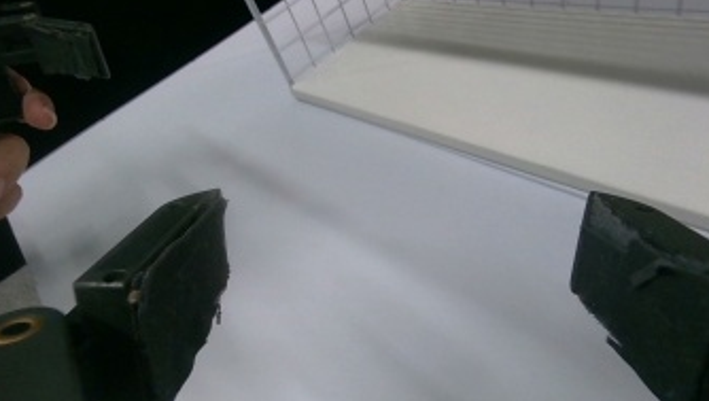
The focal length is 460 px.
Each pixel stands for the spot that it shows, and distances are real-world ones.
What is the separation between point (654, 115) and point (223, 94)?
1.205ft

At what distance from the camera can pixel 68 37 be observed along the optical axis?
0.21m

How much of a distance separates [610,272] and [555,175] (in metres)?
0.17

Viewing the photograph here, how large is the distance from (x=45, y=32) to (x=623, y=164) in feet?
0.92

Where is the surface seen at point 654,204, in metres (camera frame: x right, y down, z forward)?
(0.135, 0.002, 0.207)

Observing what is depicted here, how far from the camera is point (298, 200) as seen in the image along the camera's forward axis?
307 millimetres

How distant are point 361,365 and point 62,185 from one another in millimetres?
370

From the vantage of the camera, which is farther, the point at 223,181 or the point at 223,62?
the point at 223,62

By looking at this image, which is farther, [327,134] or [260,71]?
[260,71]

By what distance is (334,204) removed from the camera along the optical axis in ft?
0.96

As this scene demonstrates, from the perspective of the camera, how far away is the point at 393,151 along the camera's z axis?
310mm

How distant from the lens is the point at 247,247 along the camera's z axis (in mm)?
291

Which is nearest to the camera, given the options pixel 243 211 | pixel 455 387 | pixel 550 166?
pixel 455 387

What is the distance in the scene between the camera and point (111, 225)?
35.9 centimetres

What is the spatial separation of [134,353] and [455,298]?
0.18 metres

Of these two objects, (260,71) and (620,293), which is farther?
(260,71)

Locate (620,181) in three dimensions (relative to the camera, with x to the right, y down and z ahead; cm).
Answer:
(12.6, -0.9, 21.8)

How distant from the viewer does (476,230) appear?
9.57 inches

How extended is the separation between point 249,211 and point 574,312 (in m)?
0.21

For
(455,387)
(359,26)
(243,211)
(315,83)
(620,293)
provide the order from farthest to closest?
1. (359,26)
2. (315,83)
3. (243,211)
4. (455,387)
5. (620,293)

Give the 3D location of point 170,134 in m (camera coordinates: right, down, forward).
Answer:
(-0.174, -0.062, 0.435)

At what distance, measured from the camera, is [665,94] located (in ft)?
0.81

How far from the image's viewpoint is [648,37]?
0.28 meters
